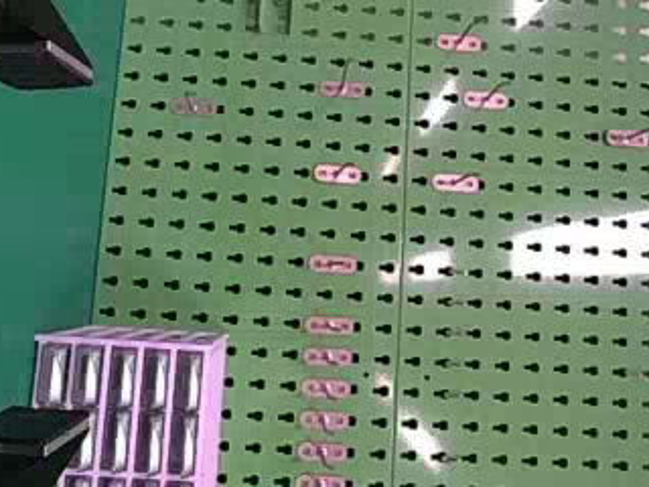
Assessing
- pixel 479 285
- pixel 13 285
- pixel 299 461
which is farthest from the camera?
pixel 479 285

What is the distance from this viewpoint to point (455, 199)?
751mm

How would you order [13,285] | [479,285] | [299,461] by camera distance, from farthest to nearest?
[479,285] > [299,461] > [13,285]

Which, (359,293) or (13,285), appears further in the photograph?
(359,293)

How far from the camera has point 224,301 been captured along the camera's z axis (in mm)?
708

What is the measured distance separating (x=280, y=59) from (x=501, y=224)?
0.479 meters

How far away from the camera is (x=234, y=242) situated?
717 millimetres

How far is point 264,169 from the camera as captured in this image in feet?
2.409

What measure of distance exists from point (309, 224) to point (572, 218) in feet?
1.468

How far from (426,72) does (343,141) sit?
19.9 cm

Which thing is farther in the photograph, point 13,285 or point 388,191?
point 388,191

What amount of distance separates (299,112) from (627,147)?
1.869 feet

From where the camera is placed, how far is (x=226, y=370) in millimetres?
697

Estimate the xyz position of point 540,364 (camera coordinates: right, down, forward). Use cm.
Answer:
(35.5, 20.0, 73.8)

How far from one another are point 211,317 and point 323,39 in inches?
20.13

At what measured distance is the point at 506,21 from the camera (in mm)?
796

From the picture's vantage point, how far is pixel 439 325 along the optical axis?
2.396 ft

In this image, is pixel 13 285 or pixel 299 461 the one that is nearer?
pixel 13 285

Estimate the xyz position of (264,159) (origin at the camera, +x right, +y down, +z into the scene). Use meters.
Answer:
(-0.102, -0.142, 0.735)

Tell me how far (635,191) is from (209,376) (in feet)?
2.497

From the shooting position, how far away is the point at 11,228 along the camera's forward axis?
48.0cm

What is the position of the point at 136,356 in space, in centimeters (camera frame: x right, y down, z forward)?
(-24.0, 14.4, 54.3)

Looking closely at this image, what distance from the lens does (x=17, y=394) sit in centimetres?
50.4
